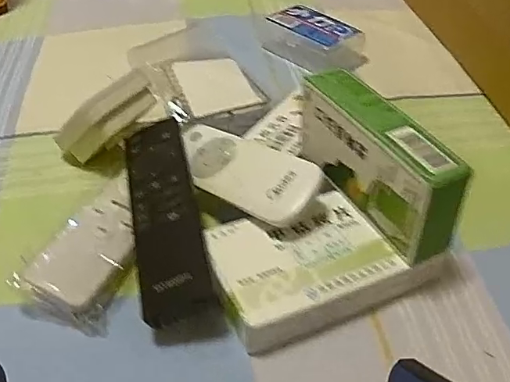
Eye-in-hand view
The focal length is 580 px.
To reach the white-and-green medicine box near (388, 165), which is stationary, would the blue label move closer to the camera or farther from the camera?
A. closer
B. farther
A. closer
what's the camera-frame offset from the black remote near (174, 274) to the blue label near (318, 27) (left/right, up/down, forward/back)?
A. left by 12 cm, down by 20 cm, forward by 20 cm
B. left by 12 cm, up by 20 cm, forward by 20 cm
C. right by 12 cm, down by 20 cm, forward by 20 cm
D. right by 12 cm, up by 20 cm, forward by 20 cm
D. right by 12 cm, up by 20 cm, forward by 20 cm
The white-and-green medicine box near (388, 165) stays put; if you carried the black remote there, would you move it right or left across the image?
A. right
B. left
A. right
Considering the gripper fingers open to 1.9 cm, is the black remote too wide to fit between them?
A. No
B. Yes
B. Yes
